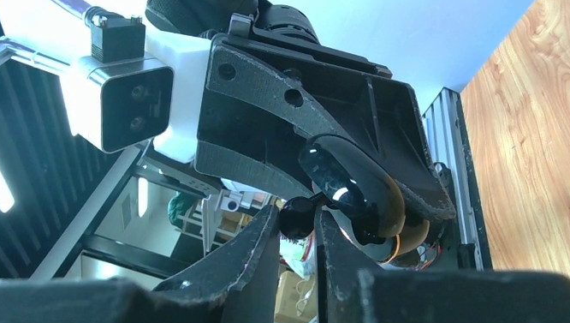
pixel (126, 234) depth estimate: 432.4 centimetres
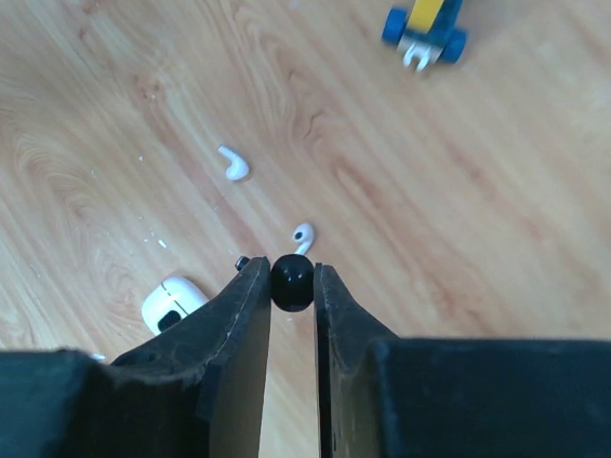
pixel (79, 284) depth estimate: 36.4 centimetres
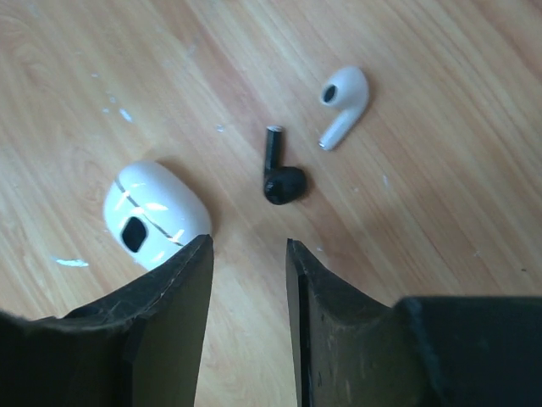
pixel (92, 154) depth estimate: 19.6 centimetres
